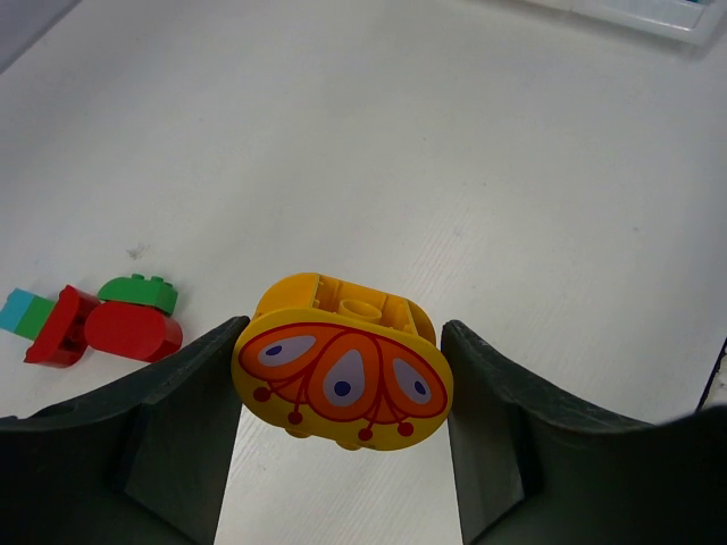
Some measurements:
Q: Along the horizontal axis of the image, is the green lego at [152, 292] left or right of the green brick at [39, 311]?
A: Right.
Q: Is rightward gripper motion going to take it toward the red oval lego at [134, 332]? True or false?
A: False.
Q: Would 230 mm of travel straight ahead put the fingertips short of the green brick at [39, 311]? True or false?
A: False.
